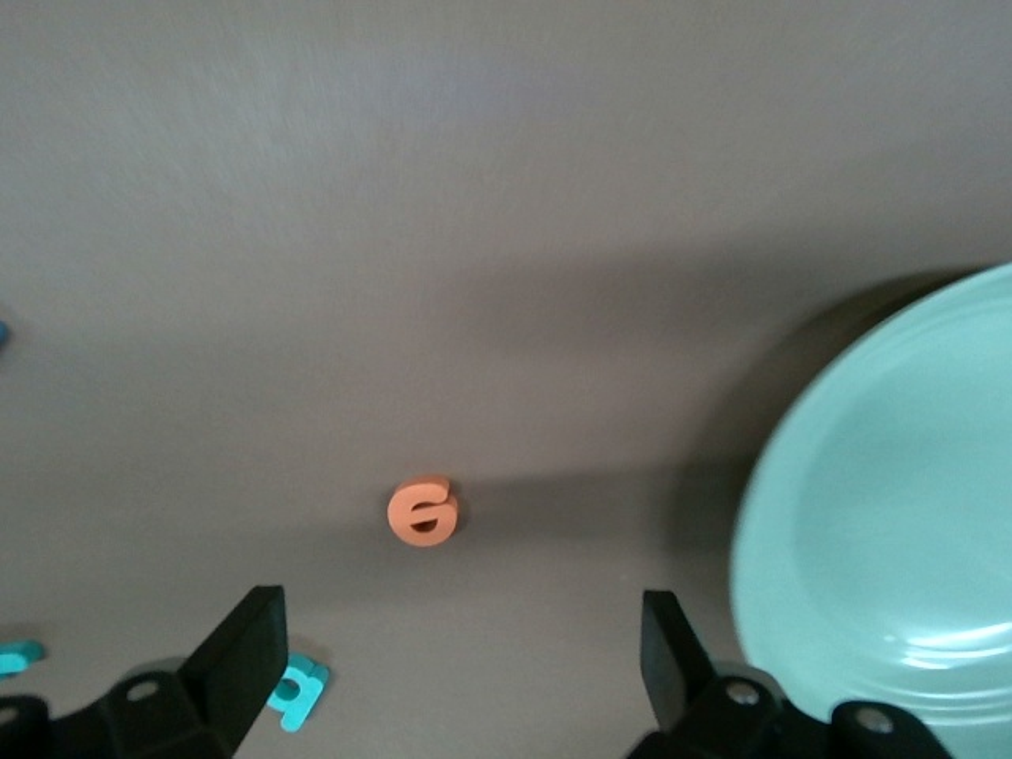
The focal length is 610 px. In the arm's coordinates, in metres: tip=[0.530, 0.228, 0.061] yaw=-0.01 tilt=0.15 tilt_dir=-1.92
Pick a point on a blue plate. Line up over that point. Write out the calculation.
Blue plate: at (873, 552)
Going straight down, the gripper lands at: (488, 495)
Error right in the image ≈ 0.142 m
Error up in the image ≈ -0.020 m
Image right, in the arm's axes = (cos(yaw), sin(yaw)) = (cos(-0.01), sin(-0.01)) = (1.000, -0.010)
Image up, in the arm's axes = (-sin(yaw), cos(yaw)) = (0.010, 1.000)
Move = error right × image right + error up × image up = 0.142 × (1.000, -0.010) + (-0.020) × (0.010, 1.000) = (0.142, -0.021) m
Target = tip + move = (0.530, 0.228) + (0.142, -0.021) = (0.672, 0.207) m
Length of the move = √(0.142² + (-0.021)²) = 0.144 m
Already lined up (within 0.02 m)? 0.144 ≥ 0.02, so no
